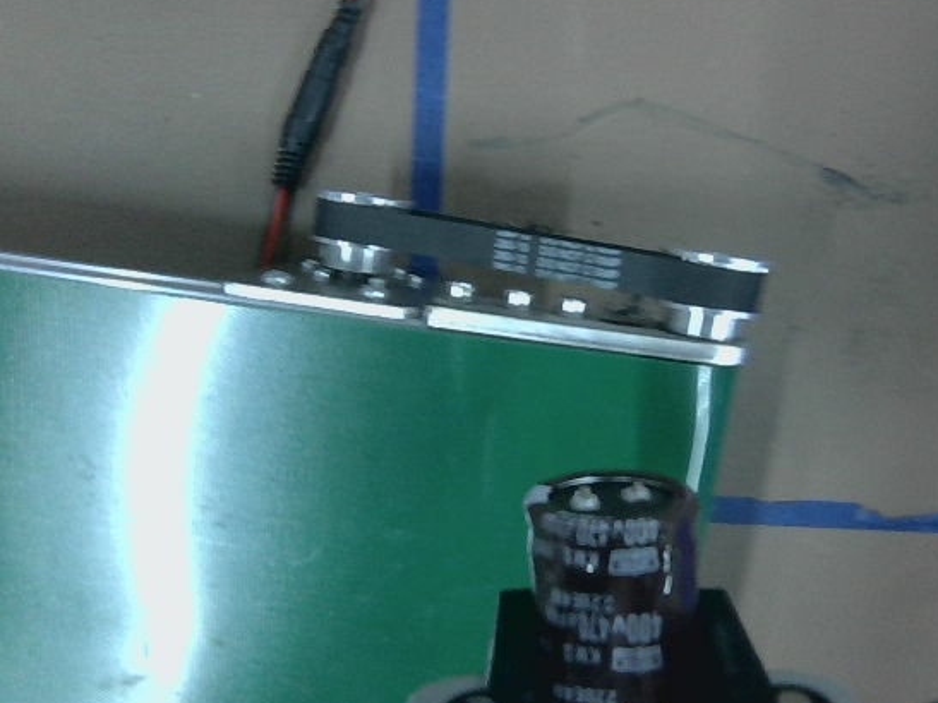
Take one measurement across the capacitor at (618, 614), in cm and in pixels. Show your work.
Physical size ≈ 2.7 cm
Edges: (539, 614), (691, 614)
Size in the image = 691 - 539 = 152 px
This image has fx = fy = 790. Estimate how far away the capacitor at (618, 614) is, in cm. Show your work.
Distance = focal length * physical size / size in the image = 790 * 2.7 / 152 = 14.0 cm
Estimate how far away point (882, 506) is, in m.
0.281
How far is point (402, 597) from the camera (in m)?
0.213
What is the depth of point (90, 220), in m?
0.258
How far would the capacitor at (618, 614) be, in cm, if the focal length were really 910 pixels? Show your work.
Distance = focal length * physical size / size in the image = 910 * 2.7 / 152 = 16.2 cm
